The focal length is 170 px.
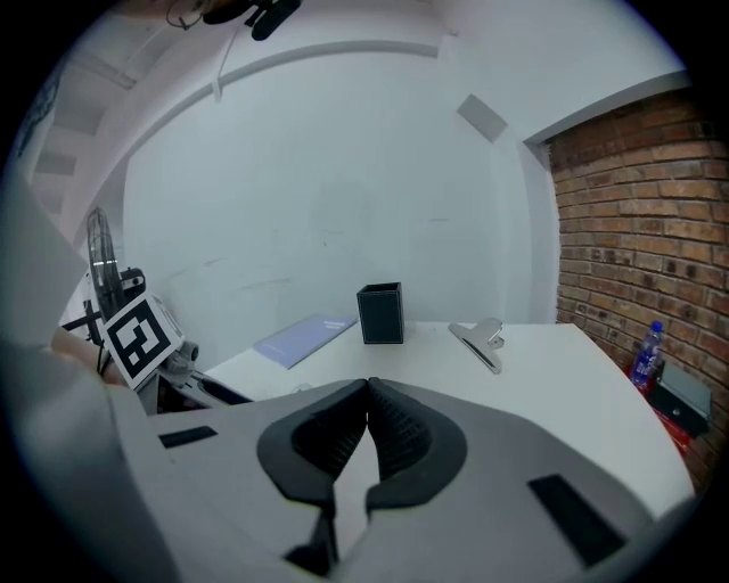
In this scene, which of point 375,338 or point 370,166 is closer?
point 375,338

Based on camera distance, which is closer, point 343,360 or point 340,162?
point 343,360

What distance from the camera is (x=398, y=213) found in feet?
2.366

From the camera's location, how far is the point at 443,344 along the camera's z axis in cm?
36.0

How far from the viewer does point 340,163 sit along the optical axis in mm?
666

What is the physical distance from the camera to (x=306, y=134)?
626 millimetres

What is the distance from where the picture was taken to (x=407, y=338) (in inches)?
16.03

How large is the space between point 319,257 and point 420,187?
0.565 m

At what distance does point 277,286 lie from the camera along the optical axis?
767mm

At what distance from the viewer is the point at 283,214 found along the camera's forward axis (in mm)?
703

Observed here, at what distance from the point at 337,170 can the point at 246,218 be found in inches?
19.08

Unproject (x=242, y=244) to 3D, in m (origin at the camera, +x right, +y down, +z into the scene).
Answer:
(-0.600, -0.226, 0.720)

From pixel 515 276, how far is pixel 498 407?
0.826 meters

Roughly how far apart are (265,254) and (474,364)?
0.869m

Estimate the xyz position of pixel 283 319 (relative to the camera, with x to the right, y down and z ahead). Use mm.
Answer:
(-408, 142, 800)

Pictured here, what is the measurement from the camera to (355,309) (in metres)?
0.796

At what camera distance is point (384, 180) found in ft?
2.261

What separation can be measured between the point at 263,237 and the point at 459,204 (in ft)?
3.090

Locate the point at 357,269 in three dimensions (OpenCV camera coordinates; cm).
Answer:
(-3.7, -9.6, 76.4)

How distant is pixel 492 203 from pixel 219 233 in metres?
1.415

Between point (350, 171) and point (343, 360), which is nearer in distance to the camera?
point (343, 360)
